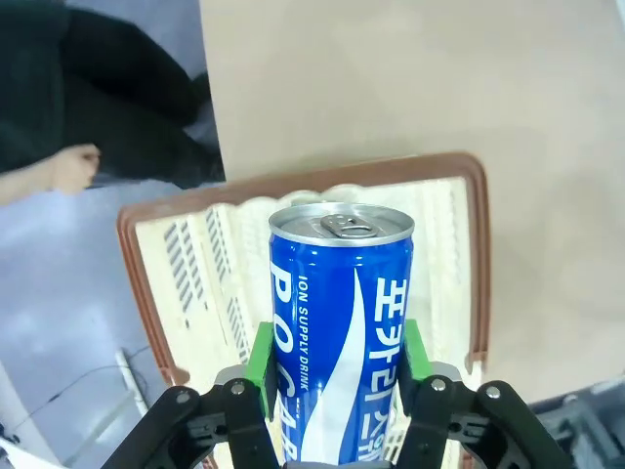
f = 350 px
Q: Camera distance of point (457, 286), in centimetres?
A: About 27 centimetres
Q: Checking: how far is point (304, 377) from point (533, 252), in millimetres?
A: About 394 millimetres
